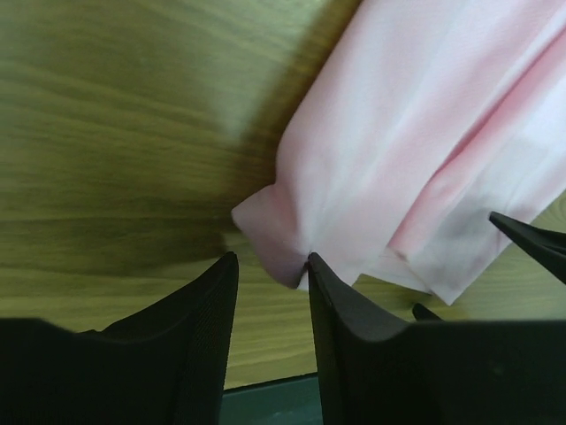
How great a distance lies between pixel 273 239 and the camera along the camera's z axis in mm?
141

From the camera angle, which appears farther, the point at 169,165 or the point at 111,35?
the point at 169,165

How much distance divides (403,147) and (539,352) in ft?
0.437

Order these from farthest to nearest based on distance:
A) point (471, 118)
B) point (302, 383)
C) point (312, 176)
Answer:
point (302, 383) > point (471, 118) > point (312, 176)

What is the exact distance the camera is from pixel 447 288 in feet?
0.846

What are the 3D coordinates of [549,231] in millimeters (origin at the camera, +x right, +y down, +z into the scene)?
(161, 9, 208)

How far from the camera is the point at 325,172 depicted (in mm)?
134

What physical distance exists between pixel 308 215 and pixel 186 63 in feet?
0.226

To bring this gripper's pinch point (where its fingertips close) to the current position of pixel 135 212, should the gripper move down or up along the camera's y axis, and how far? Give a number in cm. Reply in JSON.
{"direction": "up", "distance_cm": 2.0}

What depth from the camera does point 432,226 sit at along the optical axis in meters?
0.178

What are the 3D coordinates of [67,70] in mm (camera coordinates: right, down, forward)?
(-58, -39, 92)

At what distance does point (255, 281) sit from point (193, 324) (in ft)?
0.315

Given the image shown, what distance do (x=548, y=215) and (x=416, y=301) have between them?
142 mm

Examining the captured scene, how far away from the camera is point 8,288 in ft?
0.390

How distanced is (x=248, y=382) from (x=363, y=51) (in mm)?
207

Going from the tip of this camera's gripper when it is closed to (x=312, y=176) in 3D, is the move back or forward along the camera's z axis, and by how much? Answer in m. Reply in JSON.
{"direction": "back", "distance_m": 0.018}

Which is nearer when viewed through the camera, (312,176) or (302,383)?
(312,176)

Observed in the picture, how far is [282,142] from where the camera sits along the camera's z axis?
12.9 centimetres

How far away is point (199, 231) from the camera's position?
0.142m

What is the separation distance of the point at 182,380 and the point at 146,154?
7.4 centimetres

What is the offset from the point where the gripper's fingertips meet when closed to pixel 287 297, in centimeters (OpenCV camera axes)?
(0.8, 2.6, 4.5)

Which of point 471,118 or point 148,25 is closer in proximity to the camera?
point 148,25

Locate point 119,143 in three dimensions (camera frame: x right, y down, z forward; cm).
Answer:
(-5.2, -2.3, 10.8)

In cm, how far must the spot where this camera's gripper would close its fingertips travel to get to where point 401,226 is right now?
7.4

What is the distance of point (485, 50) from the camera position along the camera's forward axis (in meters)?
0.148

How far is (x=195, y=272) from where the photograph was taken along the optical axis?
153mm

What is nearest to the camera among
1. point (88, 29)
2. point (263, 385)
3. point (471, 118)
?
point (88, 29)
